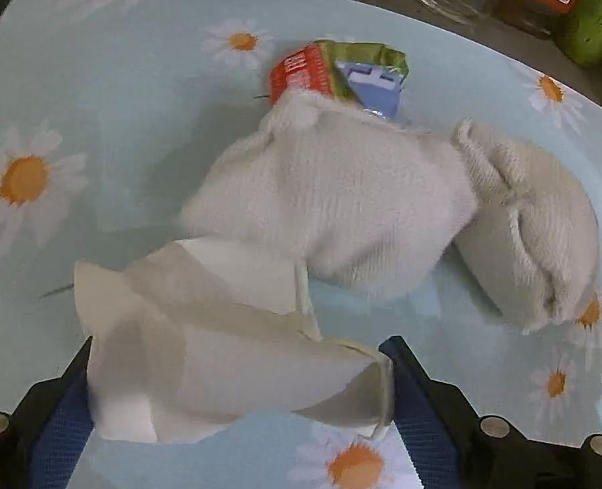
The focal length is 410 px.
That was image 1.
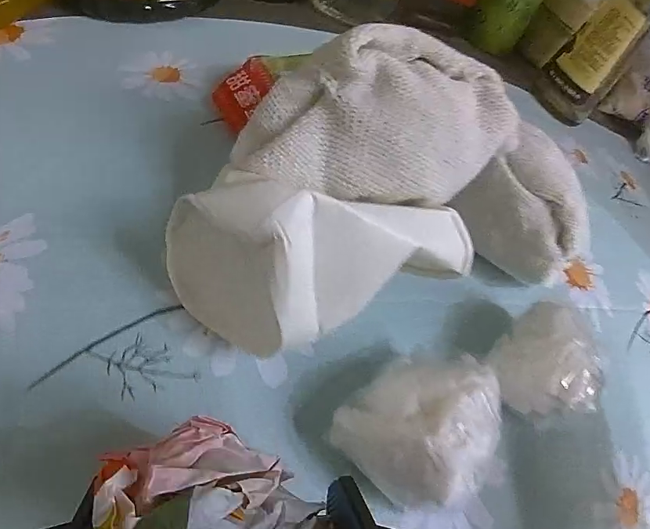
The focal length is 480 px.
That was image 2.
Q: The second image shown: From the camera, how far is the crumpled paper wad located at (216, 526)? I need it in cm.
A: 7.5 centimeters
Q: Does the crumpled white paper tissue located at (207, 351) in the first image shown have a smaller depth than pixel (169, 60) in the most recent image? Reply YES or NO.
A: YES
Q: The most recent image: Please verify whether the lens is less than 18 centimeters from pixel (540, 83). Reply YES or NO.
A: NO
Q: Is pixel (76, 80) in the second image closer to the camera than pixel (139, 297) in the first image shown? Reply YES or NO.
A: NO
